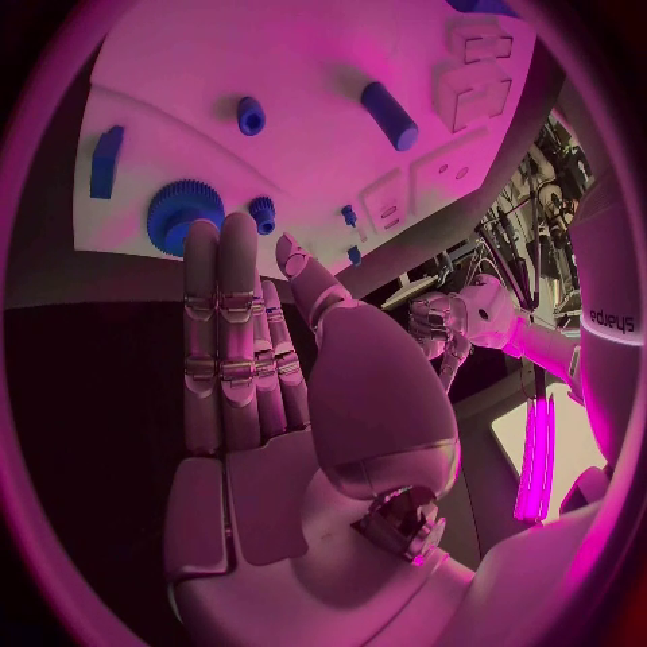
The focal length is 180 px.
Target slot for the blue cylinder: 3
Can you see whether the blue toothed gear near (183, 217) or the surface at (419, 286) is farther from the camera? The surface at (419, 286)
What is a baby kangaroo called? A joey
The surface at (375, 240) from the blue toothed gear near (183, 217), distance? About 28.5 cm
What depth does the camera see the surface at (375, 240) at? About 29.7 cm
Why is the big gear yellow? The big gear isn't yellow; it's blue.
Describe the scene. A robotic hand reaches towards a pale board holding several blue parts, including gears and a cylinder. Another robotic hand and some equipment are visible on the right. The whole view is tinted pink and framed by a round, dark lens edge.
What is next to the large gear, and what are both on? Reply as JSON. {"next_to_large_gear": "small blue gear", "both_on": "pale board"}
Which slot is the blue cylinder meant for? The blue cylinder is meant for slot 3.
